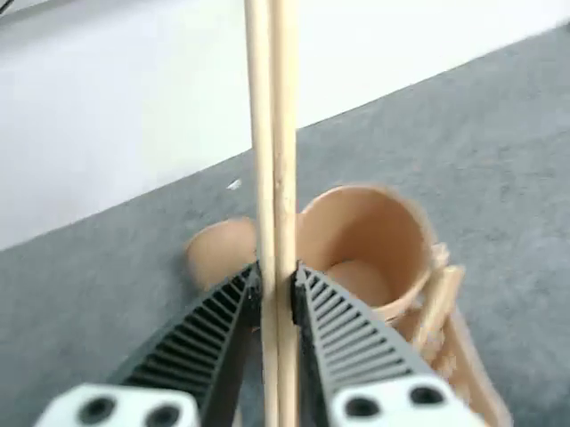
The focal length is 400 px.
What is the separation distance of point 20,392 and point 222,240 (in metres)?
0.237

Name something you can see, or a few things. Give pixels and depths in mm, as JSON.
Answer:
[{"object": "pale wall", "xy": [134, 107], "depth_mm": 415}]

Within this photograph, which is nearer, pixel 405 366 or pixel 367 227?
pixel 405 366

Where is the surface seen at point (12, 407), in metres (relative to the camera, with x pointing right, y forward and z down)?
(-0.250, 0.367, 0.180)

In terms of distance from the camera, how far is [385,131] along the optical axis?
49.8cm

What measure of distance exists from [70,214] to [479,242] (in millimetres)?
454

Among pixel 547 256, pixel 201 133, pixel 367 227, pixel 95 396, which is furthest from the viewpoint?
pixel 201 133

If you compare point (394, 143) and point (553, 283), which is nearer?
point (553, 283)

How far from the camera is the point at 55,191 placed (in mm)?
450

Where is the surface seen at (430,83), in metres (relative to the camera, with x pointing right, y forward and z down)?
(0.193, 0.536, -0.172)

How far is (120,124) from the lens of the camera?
42.2 centimetres

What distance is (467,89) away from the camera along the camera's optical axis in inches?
20.41

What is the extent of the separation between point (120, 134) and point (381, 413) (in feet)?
1.398

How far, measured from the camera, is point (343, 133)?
0.506m

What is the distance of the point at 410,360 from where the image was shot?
3.32 inches

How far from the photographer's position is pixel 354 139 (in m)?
0.499

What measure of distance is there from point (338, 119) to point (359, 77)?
0.184 feet

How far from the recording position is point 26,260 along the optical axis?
469mm
